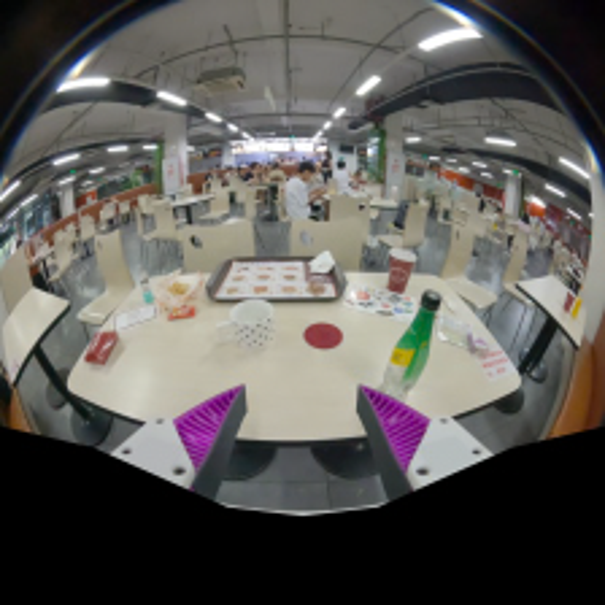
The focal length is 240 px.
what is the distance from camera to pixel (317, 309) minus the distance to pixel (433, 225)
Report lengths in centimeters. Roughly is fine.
-408

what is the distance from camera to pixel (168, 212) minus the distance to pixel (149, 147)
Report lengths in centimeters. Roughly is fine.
-222

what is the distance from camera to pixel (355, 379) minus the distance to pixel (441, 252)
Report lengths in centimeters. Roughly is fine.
-280

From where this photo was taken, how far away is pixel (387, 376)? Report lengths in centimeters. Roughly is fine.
38

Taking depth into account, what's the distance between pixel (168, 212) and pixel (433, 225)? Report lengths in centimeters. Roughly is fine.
525

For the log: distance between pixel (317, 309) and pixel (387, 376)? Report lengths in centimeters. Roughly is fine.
29

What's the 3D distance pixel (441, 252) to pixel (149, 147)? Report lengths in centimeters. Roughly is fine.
755

